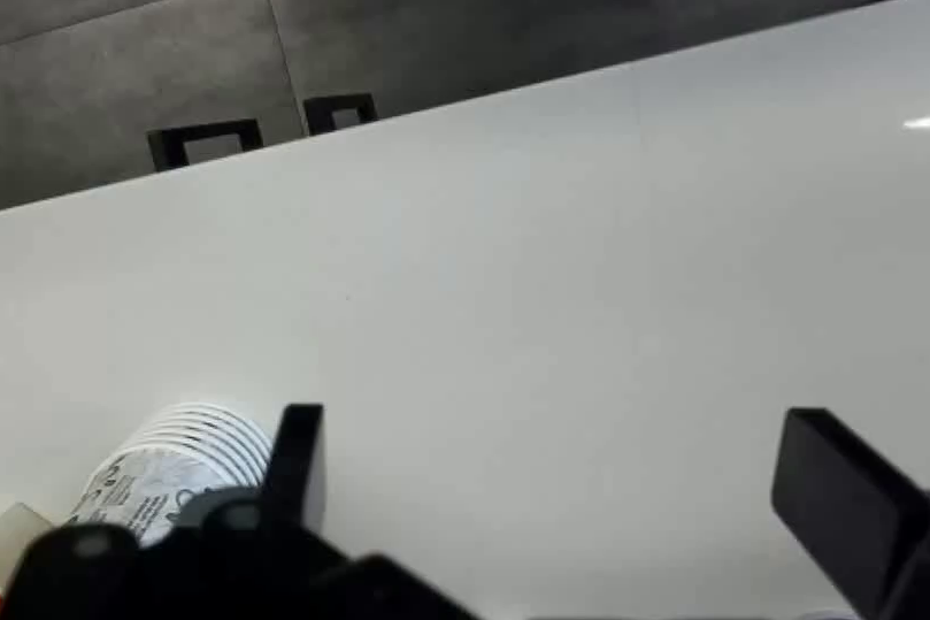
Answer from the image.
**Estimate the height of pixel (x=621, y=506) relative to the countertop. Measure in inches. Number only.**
0.0

